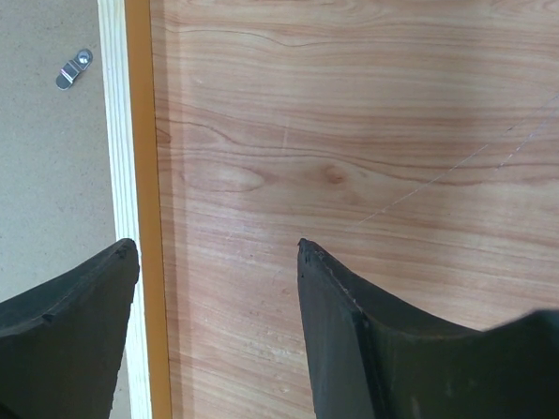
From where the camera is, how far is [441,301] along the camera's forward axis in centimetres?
17.5

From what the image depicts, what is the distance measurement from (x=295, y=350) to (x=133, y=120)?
13.5cm

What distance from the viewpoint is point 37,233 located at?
21.9cm

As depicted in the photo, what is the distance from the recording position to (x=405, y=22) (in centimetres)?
15.3

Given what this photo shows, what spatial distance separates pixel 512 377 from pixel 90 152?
191 mm

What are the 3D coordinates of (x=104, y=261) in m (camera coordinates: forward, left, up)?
(0.112, 0.051, -0.015)

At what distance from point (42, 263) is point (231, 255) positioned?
12.3 cm

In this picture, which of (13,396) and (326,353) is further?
(326,353)

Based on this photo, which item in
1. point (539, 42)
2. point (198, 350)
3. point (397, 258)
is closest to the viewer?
point (539, 42)

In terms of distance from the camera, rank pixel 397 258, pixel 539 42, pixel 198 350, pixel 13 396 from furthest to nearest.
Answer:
pixel 198 350 → pixel 397 258 → pixel 539 42 → pixel 13 396

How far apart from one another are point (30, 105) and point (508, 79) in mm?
213

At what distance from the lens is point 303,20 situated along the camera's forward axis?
16.3 cm

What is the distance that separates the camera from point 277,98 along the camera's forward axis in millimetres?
174

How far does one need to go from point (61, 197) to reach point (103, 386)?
13.0 cm

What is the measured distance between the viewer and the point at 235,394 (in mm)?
218

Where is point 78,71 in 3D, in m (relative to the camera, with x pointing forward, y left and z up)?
(0.180, 0.096, 0.066)

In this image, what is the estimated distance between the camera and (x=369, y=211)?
17.4 centimetres

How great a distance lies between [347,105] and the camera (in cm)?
16.6

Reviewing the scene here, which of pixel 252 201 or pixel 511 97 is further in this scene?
pixel 252 201

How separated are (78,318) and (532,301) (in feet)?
0.53

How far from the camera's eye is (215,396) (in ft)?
0.73

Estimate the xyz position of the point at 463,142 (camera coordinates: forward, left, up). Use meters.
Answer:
(0.158, -0.068, 0.025)

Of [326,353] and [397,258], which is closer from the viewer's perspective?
[326,353]
